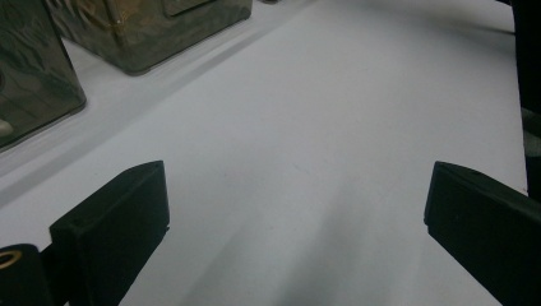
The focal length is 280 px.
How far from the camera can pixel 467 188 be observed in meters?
0.070

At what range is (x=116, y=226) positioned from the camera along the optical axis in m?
0.065

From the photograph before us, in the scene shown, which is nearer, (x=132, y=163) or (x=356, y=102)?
(x=132, y=163)

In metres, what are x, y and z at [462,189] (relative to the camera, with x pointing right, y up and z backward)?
(0.050, -0.009, -0.071)

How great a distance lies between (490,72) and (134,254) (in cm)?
35.0

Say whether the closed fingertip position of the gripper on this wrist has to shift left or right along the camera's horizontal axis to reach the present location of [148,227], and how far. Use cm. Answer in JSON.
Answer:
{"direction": "left", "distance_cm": 4.3}

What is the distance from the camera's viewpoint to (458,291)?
132 millimetres

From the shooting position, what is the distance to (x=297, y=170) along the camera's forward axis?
6.51 inches

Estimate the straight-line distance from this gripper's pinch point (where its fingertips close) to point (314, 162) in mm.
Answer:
60

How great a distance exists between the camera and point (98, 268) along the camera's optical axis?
60 mm

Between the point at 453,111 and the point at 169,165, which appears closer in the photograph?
the point at 169,165

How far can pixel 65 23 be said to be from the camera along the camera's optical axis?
0.202 meters

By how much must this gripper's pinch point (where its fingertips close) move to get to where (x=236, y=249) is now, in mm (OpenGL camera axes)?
(-26, -38, -17)

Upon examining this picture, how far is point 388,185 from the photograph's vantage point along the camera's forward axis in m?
0.167

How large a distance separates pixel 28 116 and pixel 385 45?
301 mm

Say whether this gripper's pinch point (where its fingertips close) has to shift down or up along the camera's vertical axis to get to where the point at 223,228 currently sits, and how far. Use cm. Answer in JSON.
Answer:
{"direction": "down", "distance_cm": 3.0}

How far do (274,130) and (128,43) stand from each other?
11.2 centimetres

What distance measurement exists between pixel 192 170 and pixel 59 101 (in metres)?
0.087

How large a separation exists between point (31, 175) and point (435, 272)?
210 millimetres

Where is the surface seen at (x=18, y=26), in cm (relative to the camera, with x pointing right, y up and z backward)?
(-11.5, 5.8, -12.5)

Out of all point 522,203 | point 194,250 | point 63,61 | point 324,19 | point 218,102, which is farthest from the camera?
point 324,19

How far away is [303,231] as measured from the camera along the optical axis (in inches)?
5.54

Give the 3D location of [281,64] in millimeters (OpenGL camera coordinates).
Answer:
(9, 76, -235)

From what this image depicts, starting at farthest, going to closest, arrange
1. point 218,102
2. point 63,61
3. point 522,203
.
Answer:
point 218,102 → point 63,61 → point 522,203

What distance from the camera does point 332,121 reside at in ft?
0.648

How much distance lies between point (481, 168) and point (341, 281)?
136 mm

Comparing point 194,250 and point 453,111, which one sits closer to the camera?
point 194,250
